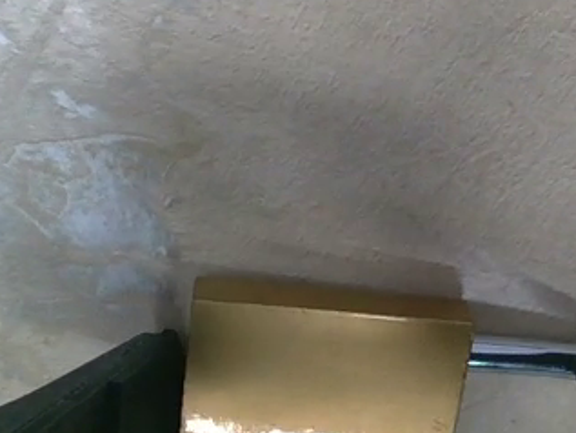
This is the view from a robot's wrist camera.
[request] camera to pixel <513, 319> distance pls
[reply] 14.9 cm
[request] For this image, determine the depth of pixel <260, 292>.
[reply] 14.5 cm
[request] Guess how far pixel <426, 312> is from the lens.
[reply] 14.2 cm
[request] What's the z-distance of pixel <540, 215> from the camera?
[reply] 13.7 cm
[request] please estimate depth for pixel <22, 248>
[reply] 15.0 cm
